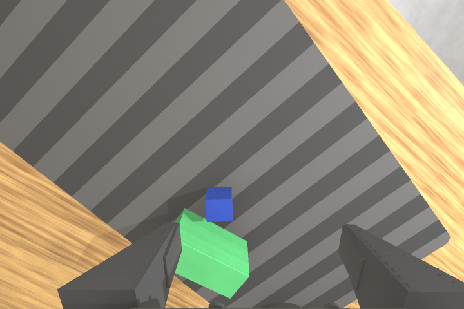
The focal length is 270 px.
<question>how much do we shift the wrist sideways to center the fingers on the block near (x=219, y=204)</question>
<answer>3.3 centimetres to the left.</answer>
<question>What translation, sideways and vertical only, points the jaws at the block near (x=211, y=255)?</question>
<answer>4.0 centimetres to the left, then 9.0 centimetres down.</answer>
<question>To get my fingers lined up with the surface at (x=37, y=289), which way and how far do I move sideways?</question>
<answer>25.7 centimetres to the left.</answer>
<question>sideways move needed to align with the surface at (x=346, y=103)?</question>
<answer>9.0 centimetres to the right.</answer>
<question>How much more must the gripper move forward for its fingers to be level with the surface at (x=37, y=289)?</question>
<answer>13.2 centimetres.</answer>
<question>Distance, please: fingertips to the surface at (x=68, y=168).</question>
<answer>22.9 centimetres.</answer>
<question>Would the block near (x=219, y=204) remain out ahead of the end effector after it moves 8.7 centimetres forward? Yes or no?</question>
<answer>Yes.</answer>
